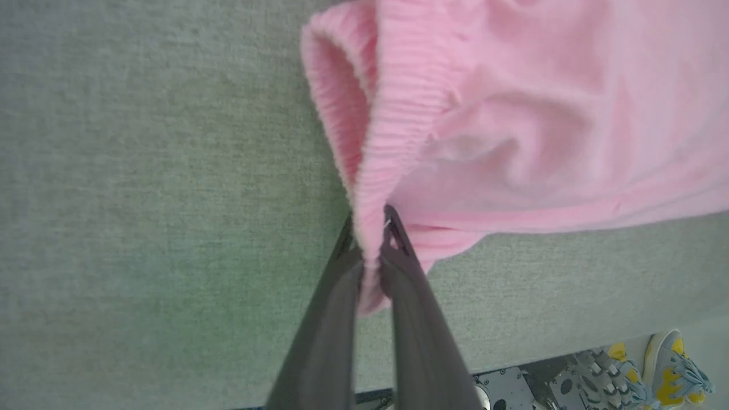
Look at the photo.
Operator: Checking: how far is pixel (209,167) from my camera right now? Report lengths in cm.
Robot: 8.6cm
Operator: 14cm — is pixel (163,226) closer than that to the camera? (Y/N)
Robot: Y
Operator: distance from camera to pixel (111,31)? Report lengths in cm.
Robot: 7.4cm
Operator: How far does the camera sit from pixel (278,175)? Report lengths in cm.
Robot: 9.1cm
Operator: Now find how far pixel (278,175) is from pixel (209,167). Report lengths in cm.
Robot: 2.1cm
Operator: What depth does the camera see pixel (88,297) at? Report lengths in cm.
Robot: 8.7cm
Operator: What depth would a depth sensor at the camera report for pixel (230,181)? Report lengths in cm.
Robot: 8.8cm
